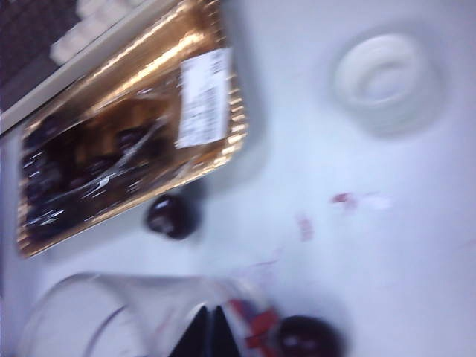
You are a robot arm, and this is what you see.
Q1. Which way and how far, on each of its three axes, should the hand travel to reach the white round lid at [387, 78]?
[A] right: 8 cm, then up: 4 cm, then forward: 11 cm [B] left: 8 cm, then down: 4 cm, then forward: 11 cm [C] left: 8 cm, then up: 4 cm, then forward: 11 cm [D] right: 8 cm, then down: 4 cm, then forward: 11 cm
A1. [A]

Q2. Across and up/down, how far is the cherry at [309, 338] from where the TCP is pointing?
[A] left: 4 cm, then up: 5 cm [B] left: 4 cm, then down: 5 cm [C] right: 4 cm, then up: 5 cm [D] right: 4 cm, then down: 5 cm
A2. [D]

